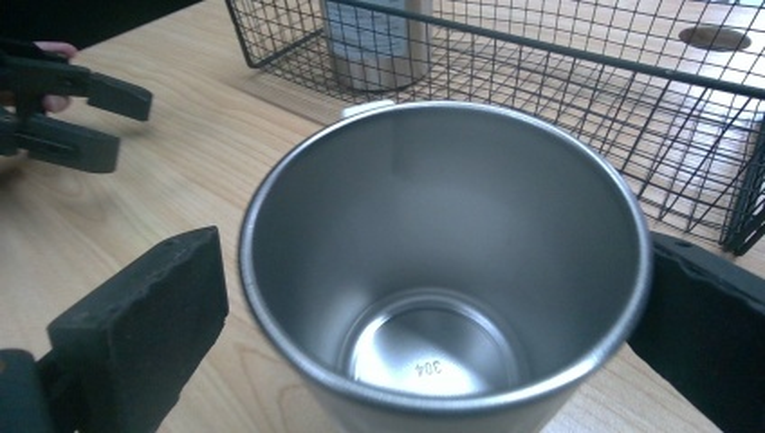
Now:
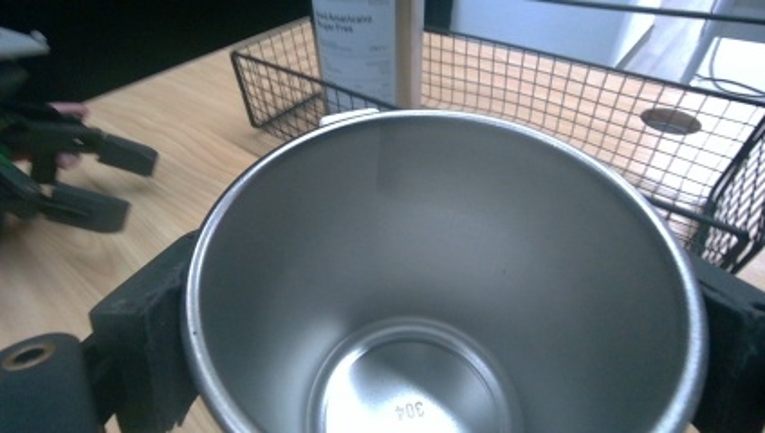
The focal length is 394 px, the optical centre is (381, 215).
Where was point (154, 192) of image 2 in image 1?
[145, 136]
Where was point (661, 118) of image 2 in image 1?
[703, 39]
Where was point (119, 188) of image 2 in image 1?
[111, 130]
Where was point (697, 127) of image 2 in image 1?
[746, 44]
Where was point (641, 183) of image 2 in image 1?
[685, 102]
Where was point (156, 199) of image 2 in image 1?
[147, 143]
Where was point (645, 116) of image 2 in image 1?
[685, 37]
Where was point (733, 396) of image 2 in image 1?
on the gripper
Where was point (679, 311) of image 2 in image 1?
on the gripper
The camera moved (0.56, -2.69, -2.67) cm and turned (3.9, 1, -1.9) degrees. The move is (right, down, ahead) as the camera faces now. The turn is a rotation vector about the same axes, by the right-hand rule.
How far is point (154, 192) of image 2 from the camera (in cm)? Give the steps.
In image 1: (145, 136)
Lens distortion: small
With the camera's turn undone = (145, 136) rotated by (-3.9, -1, 1.9) degrees = (141, 155)
Parallax in y = 155 - 192 = -37 px
Pixels from centre = 155 - 215 = -60 px
Depth = (focal length × move down - pixels from centre × move ahead) / parallax = (394 × (-2.69) - (-60) × (-2.67)) / (-37) = (-1059.86 - 160.2) / (-37) = -1220.06 / (-37) = 33.0 cm
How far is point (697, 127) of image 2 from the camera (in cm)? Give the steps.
In image 1: (746, 44)
Lens distortion: small
With the camera's turn undone = (746, 44) rotated by (-3.9, -1, 1.9) degrees = (729, 89)
Parallax in y = 89 - 127 = -38 px
Pixels from centre = 89 - 215 = -126 px
Depth = (focal length × move down - pixels from centre × move ahead) / parallax = (394 × (-2.69) - (-126) × (-2.67)) / (-38) = (-1059.86 - 336.42) / (-38) = -1396.28 / (-38) = 36.7 cm
